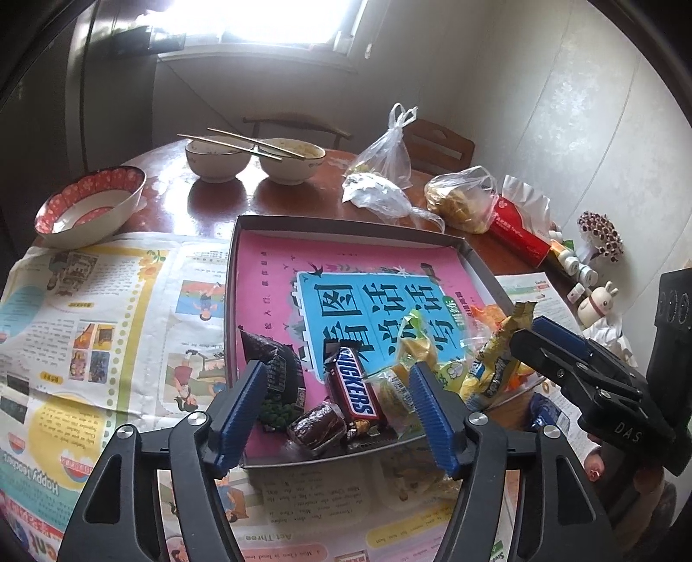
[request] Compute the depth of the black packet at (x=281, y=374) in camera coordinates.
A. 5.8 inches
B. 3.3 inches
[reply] A
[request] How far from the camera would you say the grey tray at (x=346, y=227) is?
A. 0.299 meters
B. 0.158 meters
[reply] A
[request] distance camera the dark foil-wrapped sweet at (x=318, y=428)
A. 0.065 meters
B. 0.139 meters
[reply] B
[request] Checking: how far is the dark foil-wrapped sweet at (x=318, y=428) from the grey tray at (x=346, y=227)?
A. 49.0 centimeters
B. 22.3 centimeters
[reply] B
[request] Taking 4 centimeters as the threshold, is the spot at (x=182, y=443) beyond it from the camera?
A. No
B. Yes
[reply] B
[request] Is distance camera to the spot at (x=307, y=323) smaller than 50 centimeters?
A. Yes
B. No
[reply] A
